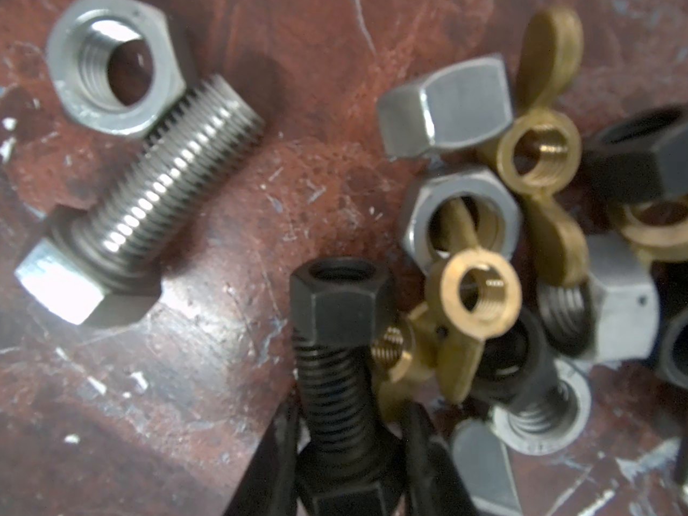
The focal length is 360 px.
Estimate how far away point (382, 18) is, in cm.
8.0
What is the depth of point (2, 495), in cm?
9.9
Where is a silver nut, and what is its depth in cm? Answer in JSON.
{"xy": [446, 111], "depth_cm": 6.1}
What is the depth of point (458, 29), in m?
0.081
